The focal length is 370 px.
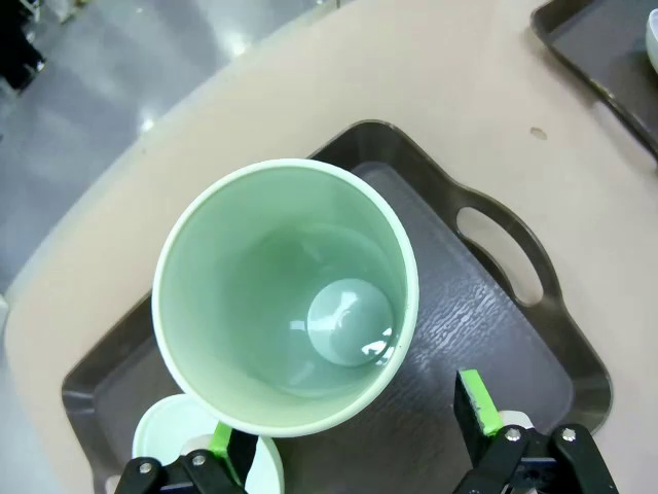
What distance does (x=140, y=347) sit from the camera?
268 mm

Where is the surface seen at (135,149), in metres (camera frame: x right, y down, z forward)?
(-0.182, -0.101, 0.320)

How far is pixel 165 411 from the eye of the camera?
0.764 ft

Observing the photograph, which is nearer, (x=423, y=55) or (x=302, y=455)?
(x=302, y=455)

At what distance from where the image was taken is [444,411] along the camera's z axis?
240 millimetres

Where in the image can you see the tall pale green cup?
(286, 300)

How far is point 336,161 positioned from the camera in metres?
0.288

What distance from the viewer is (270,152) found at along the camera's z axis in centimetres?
30.5

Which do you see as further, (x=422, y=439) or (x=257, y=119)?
(x=257, y=119)

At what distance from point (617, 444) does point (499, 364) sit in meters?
0.154

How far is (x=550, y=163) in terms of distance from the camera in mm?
285

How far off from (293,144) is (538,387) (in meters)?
0.277

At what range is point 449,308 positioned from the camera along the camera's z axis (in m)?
0.259

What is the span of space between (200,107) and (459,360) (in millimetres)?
313

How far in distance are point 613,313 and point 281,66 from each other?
37.9cm

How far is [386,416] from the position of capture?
244 millimetres

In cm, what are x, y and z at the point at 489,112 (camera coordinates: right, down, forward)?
(15.2, -12.9, 30.1)
